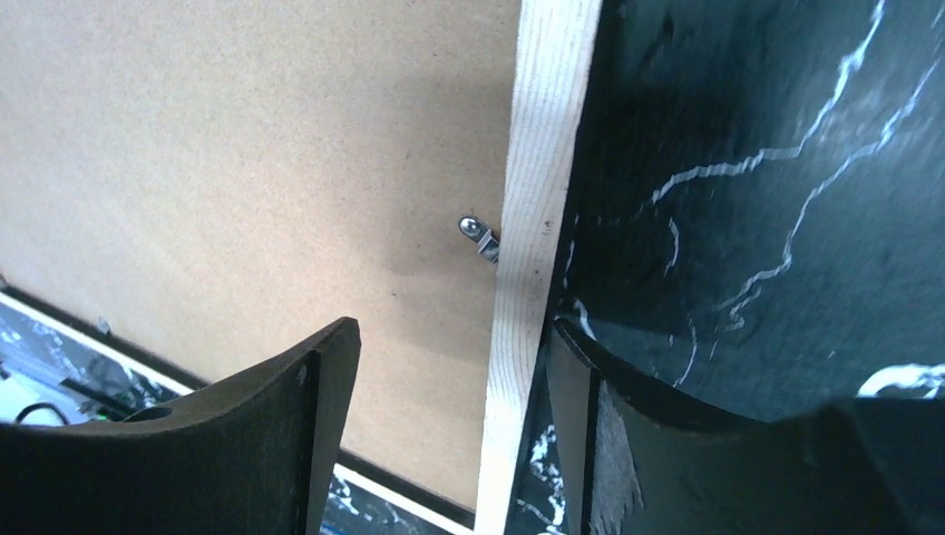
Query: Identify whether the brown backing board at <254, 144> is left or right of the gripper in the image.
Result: left
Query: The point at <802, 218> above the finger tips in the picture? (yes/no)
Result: yes
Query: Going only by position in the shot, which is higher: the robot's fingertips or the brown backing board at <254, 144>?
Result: the brown backing board at <254, 144>
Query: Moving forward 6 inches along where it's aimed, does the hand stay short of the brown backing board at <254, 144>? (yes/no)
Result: no
